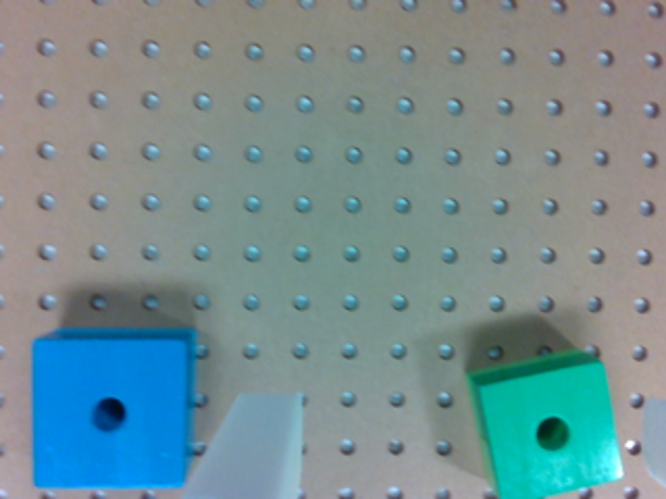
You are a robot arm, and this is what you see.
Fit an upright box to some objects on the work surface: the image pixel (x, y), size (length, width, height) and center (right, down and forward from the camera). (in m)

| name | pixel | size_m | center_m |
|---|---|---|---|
| blue block | [113, 408] | [0.072, 0.070, 0.031] | [-0.102, 0.074, 0.311] |

